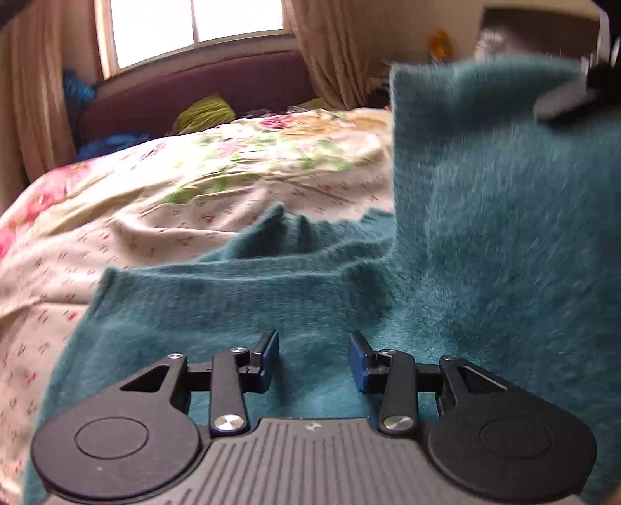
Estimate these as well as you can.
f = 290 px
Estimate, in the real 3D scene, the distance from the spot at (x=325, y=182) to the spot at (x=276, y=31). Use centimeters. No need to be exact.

Somewhere around 191 cm.

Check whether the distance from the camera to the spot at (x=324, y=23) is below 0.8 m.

No

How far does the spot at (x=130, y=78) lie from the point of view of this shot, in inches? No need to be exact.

It's about 53 in away.

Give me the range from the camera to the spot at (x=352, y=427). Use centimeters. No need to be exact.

6 cm, roughly.

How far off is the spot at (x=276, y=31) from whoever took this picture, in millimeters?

The spot at (x=276, y=31) sits about 1483 mm away.

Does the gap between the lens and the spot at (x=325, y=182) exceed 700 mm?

No

